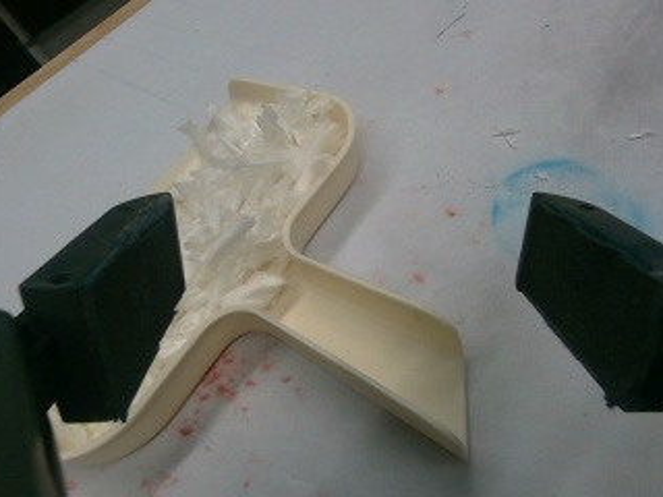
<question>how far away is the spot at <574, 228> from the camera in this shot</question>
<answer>3.4 inches</answer>
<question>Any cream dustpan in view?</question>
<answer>yes</answer>
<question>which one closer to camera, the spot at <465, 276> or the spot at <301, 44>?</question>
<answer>the spot at <465, 276></answer>
